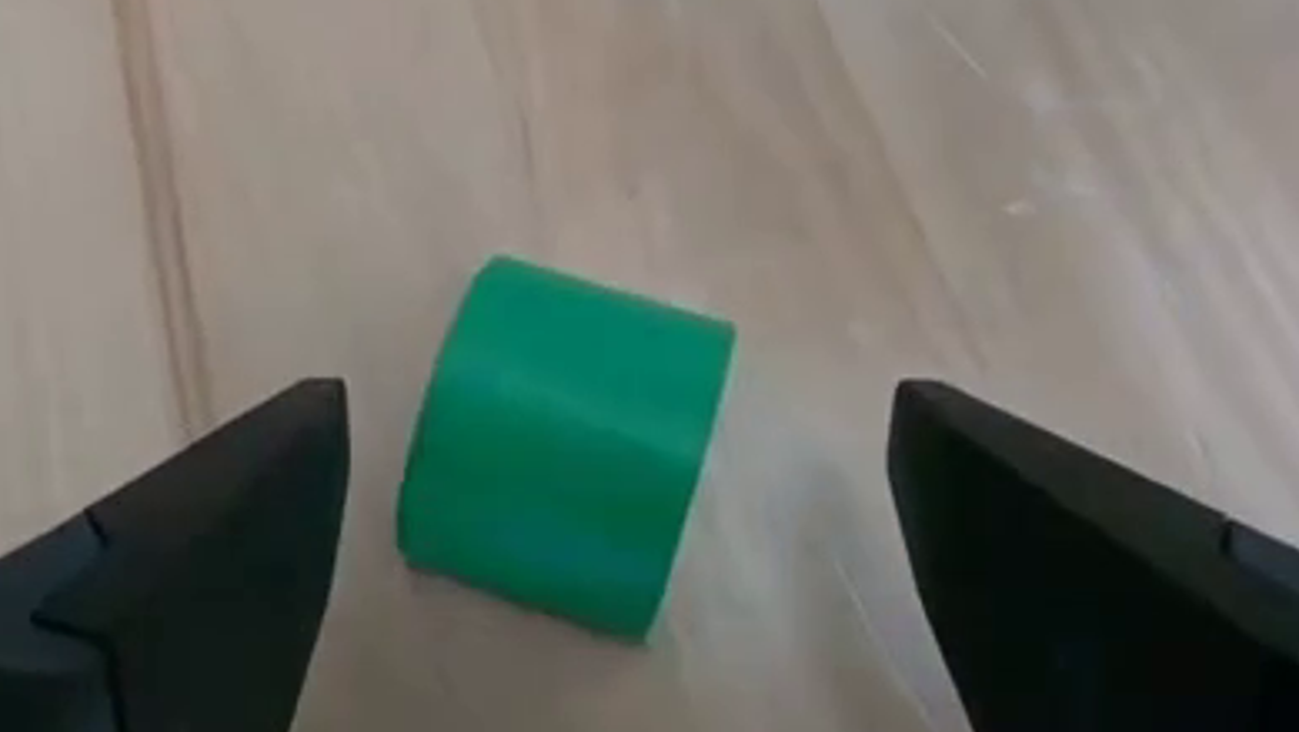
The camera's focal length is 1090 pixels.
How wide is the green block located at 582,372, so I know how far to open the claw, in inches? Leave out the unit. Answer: 1.1
